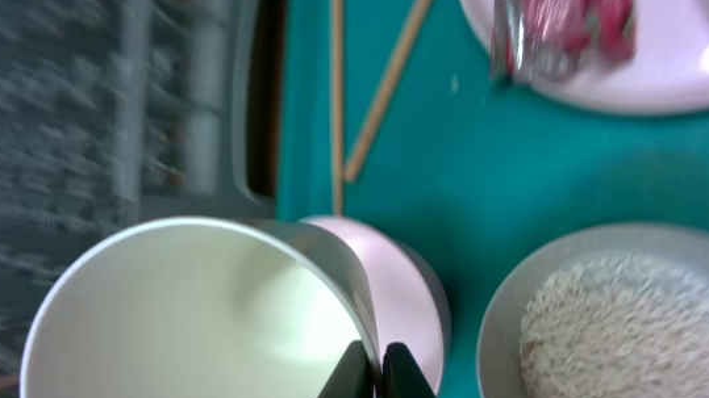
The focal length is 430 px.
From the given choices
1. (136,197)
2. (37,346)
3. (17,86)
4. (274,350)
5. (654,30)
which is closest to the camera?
(37,346)

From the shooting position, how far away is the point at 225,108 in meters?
0.26

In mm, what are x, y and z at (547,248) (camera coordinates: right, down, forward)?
(88, 23, 190)

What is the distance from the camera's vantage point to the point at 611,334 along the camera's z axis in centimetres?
18.8

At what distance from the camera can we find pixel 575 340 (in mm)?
193

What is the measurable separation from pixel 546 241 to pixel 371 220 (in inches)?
3.98

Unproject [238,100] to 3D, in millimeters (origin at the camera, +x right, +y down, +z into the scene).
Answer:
(-71, -61, 270)

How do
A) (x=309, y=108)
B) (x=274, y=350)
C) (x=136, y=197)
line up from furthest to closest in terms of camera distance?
(x=309, y=108) > (x=136, y=197) > (x=274, y=350)

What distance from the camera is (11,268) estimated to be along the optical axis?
0.44 m

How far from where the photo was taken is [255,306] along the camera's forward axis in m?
0.15

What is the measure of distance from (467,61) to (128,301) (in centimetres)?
19.8

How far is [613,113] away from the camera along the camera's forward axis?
0.20m

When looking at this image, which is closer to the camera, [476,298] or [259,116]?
[476,298]

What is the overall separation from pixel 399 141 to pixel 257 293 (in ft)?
0.46

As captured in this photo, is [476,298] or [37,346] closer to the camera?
[37,346]

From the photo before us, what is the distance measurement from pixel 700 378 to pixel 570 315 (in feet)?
0.18

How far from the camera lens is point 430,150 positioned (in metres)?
0.24

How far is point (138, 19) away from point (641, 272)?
276 mm

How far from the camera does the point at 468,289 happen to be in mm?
230

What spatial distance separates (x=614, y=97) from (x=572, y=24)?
0.04 meters

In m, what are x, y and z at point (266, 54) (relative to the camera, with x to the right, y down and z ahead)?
(-0.059, -0.097, 0.291)

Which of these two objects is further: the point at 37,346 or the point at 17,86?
the point at 17,86

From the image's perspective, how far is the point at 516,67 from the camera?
199 millimetres
